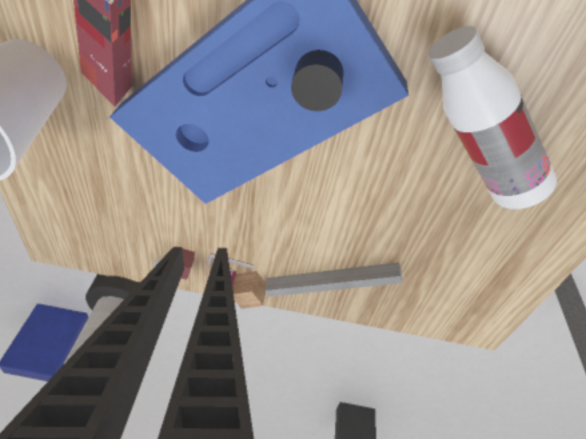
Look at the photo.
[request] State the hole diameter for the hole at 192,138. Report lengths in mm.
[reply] 27
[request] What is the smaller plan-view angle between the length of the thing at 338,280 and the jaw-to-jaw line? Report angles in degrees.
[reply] 20
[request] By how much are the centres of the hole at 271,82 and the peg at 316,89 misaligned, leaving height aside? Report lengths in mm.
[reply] 34
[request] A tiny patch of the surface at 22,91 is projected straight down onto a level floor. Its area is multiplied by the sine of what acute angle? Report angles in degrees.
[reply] 7
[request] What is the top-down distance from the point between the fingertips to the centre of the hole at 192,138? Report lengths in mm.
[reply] 108
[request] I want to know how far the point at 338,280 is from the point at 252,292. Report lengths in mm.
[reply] 95
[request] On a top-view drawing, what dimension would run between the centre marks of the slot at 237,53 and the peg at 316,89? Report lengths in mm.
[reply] 58
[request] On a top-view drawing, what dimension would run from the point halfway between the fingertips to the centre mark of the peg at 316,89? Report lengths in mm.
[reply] 34
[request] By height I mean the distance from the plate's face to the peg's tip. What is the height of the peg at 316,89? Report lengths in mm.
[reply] 22
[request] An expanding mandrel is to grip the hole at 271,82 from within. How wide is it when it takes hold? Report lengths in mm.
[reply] 8
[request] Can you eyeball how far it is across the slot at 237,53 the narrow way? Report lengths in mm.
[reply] 22
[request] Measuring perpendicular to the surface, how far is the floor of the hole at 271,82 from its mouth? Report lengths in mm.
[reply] 4
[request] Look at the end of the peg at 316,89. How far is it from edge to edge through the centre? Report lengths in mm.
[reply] 33
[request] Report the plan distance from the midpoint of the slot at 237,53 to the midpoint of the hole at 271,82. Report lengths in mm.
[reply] 31
